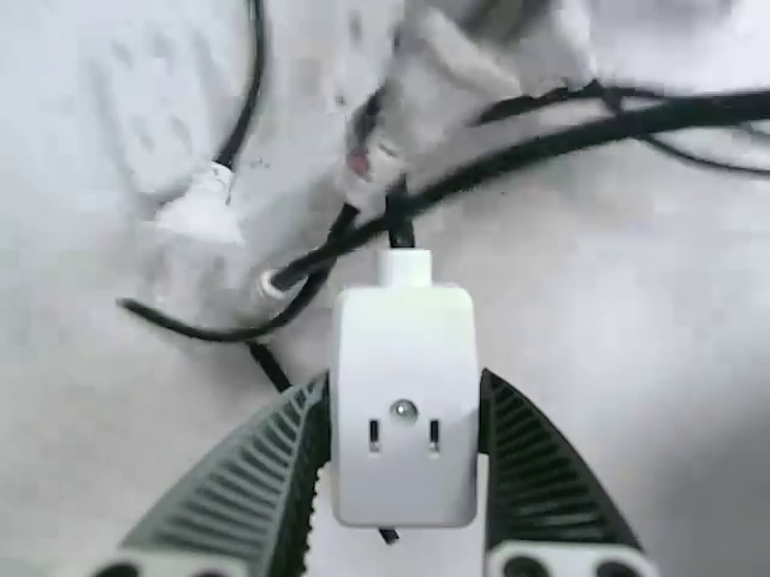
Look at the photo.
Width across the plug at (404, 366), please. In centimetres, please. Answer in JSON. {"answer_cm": 3.0}
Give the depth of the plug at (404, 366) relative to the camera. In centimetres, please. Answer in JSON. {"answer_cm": 11.1}
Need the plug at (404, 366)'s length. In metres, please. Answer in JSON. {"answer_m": 0.057}
